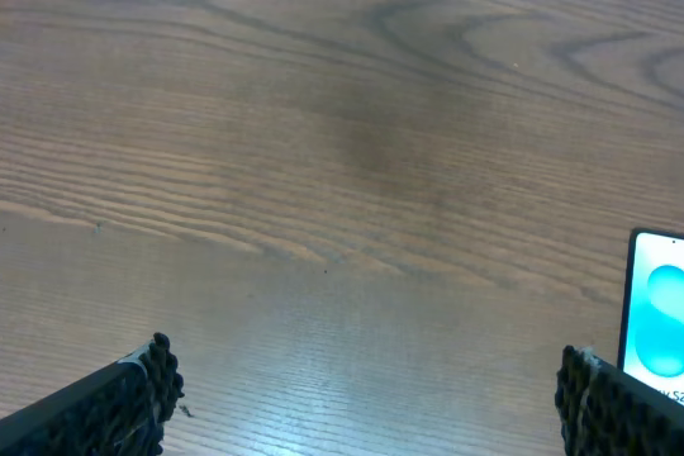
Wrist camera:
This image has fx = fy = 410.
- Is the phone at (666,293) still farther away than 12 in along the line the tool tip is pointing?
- no
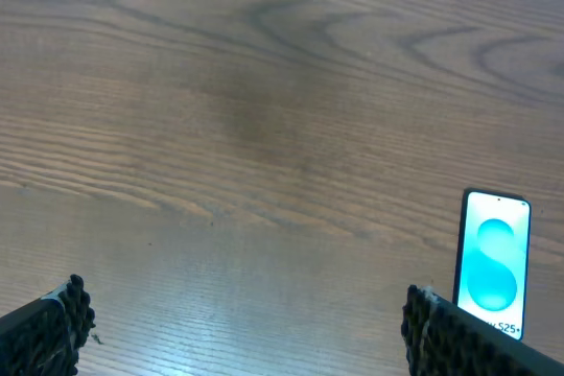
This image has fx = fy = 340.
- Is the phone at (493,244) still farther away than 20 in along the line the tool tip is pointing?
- no
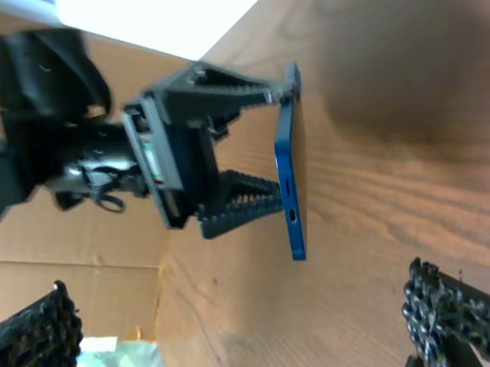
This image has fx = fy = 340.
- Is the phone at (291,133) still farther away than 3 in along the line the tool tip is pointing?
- yes
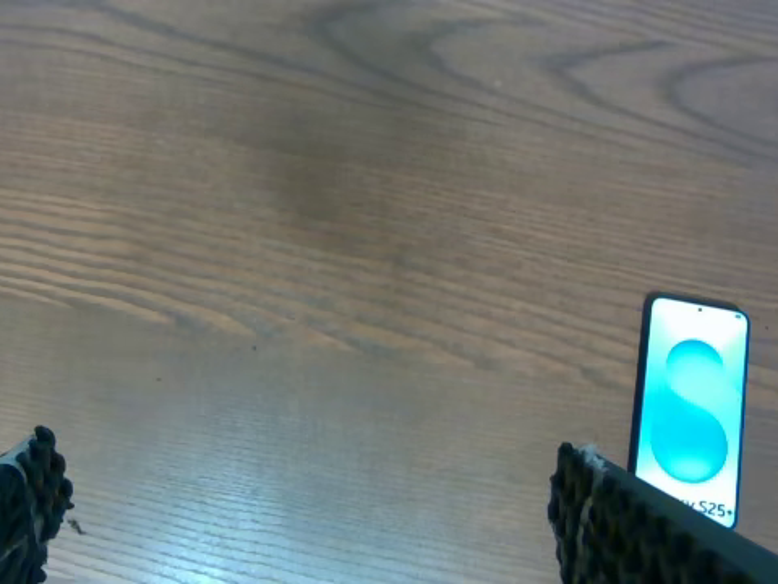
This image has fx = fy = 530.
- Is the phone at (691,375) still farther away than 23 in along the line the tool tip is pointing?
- no
